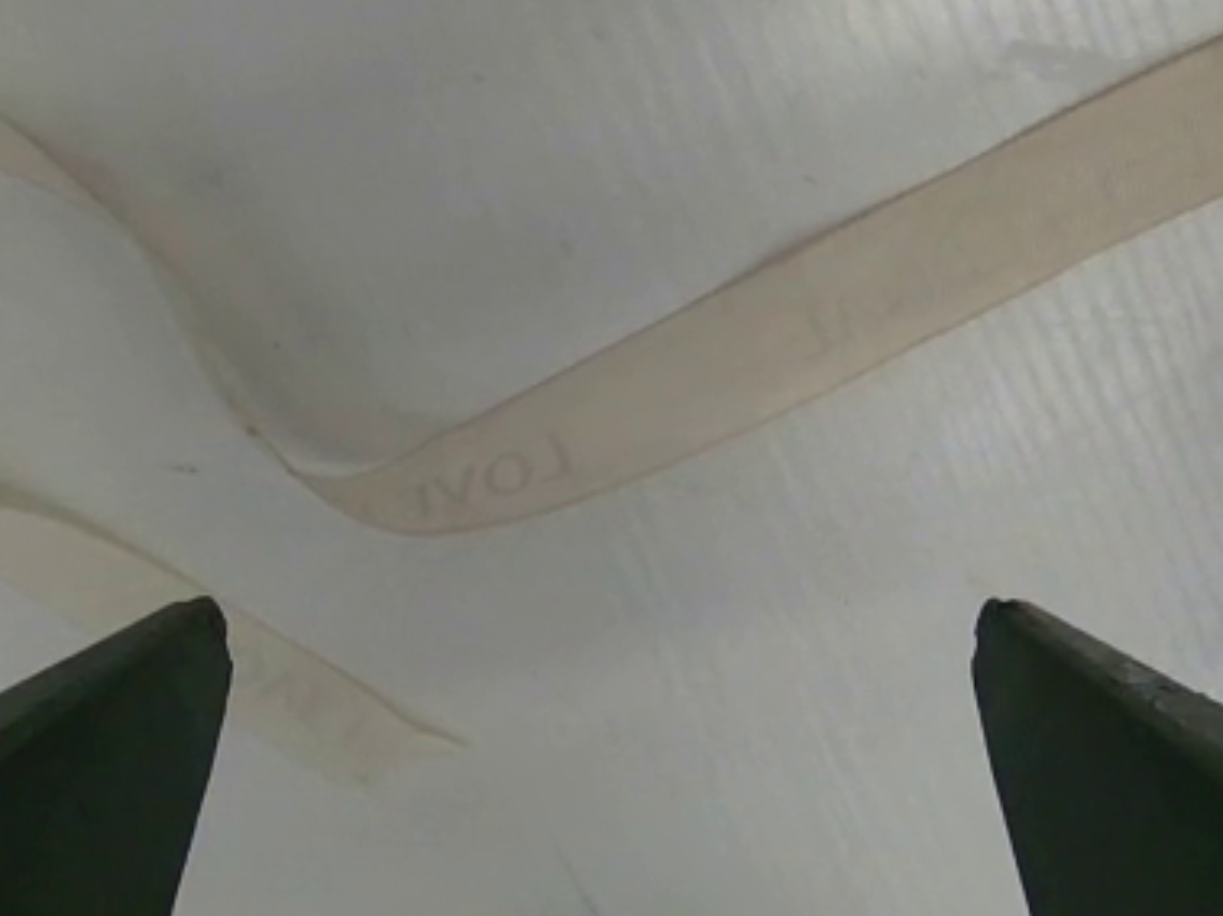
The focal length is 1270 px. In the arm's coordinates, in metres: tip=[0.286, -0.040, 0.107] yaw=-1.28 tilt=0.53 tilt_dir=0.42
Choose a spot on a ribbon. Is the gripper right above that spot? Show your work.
Ribbon: at (538, 464)
Going straight down, the gripper lands at: (641, 396)
Offset right in the picture ≈ -0.020 m
Offset up in the picture ≈ -0.014 m
Picture right, in the arm's axes = (cos(yaw), sin(yaw)) = (cos(-1.28), sin(-1.28)) = (0.287, -0.958)
Picture up, in the arm's axes = (-sin(yaw), cos(yaw)) = (0.958, 0.287)
Move = offset right * picture right + offset up * picture up = -0.020 * (0.287, -0.958) + (-0.014) * (0.958, 0.287) = (-0.019, 0.015) m
Target = tip + move = (0.286, -0.040) + (-0.019, 0.015) = (0.267, -0.025) m
Distance to move = sqrt((-0.019)^2 + 0.015^2) = 0.024 m
Lined up (within 0.02 m)? 0.024 >= 0.02, so no
